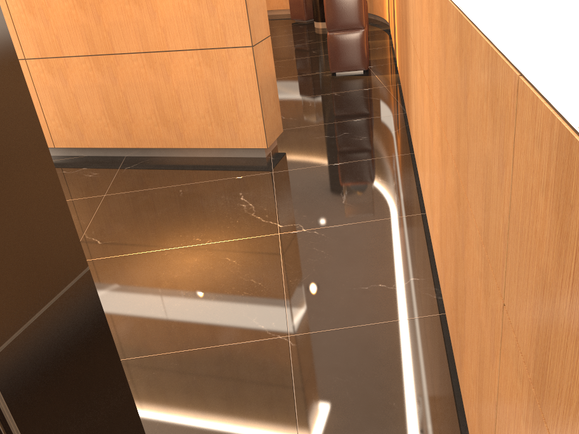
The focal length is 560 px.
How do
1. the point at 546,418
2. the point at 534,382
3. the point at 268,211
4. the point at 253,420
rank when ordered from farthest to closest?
the point at 268,211 → the point at 253,420 → the point at 534,382 → the point at 546,418

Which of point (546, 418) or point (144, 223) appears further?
point (144, 223)

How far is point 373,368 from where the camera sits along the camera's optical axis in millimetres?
2421

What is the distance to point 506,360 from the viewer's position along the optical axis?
1.25 m

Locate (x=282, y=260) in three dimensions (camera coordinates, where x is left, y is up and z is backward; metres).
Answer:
(0.04, -0.25, -3.29)

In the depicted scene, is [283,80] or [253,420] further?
[283,80]

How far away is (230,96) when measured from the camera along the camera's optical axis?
4.52 meters

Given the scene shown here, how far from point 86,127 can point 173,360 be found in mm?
3159

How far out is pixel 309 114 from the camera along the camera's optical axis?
5.64 meters

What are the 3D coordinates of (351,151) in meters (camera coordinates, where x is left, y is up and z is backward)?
(-0.52, 0.55, -4.65)

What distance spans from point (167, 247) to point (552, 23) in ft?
9.97

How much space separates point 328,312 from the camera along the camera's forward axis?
2799 millimetres

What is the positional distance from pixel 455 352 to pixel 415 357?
0.81 ft

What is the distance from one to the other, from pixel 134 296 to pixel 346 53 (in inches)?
181

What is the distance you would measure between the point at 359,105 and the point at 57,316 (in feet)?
15.2

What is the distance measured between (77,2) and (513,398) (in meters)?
4.51

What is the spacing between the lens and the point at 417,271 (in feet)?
9.89

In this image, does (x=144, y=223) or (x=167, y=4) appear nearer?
(x=144, y=223)

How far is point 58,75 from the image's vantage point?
4.93 meters

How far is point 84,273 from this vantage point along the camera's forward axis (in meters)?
1.60

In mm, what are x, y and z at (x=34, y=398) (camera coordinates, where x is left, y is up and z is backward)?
(644, -458, -1440)

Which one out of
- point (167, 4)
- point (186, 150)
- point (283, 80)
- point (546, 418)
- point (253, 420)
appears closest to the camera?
point (546, 418)

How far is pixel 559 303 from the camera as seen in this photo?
841 mm
